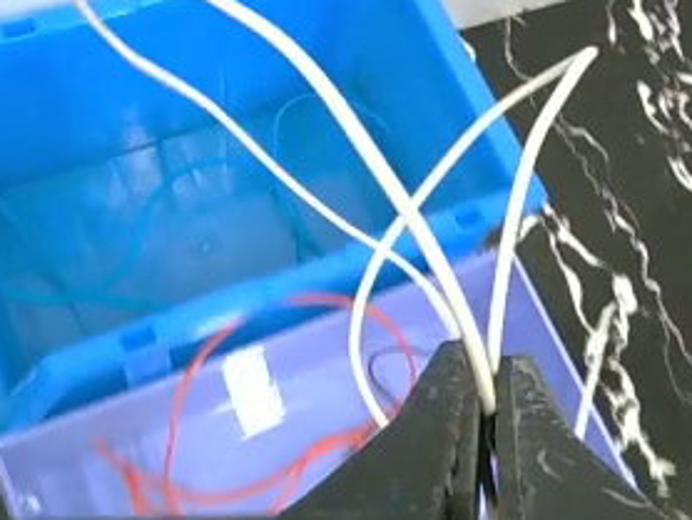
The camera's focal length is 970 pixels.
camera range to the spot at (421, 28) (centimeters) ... 43.8
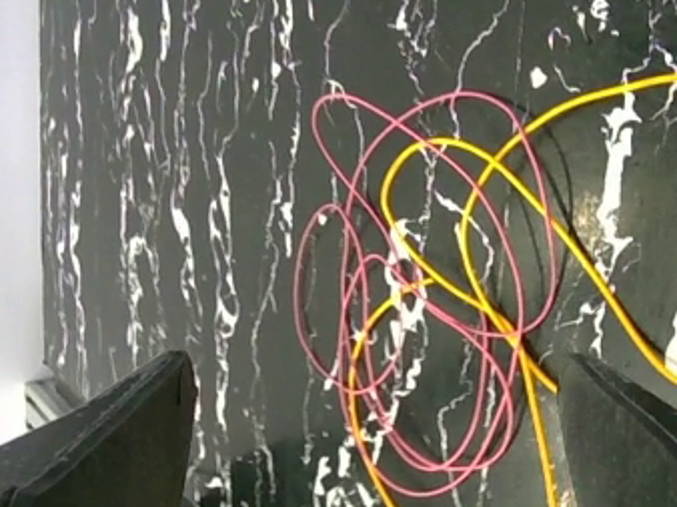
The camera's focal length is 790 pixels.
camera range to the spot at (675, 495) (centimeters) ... 8.7
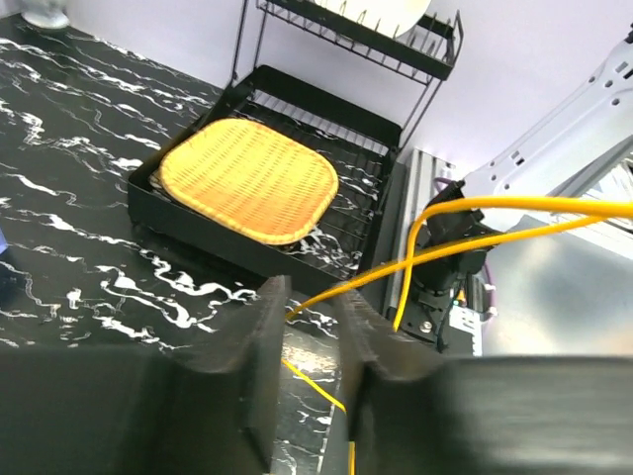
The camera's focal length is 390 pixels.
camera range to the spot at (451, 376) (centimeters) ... 3.7
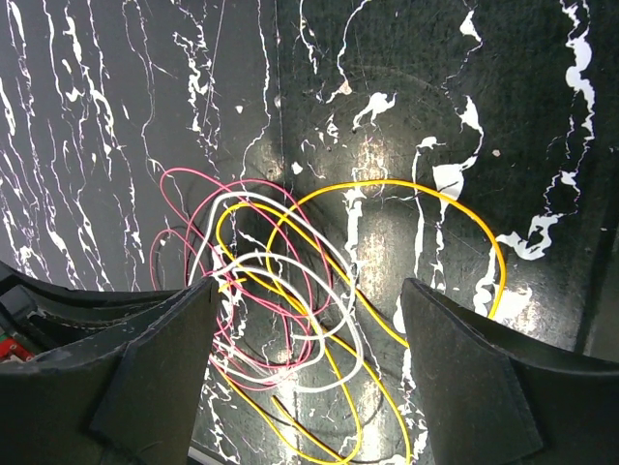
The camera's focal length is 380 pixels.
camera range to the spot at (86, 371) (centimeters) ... 6.3
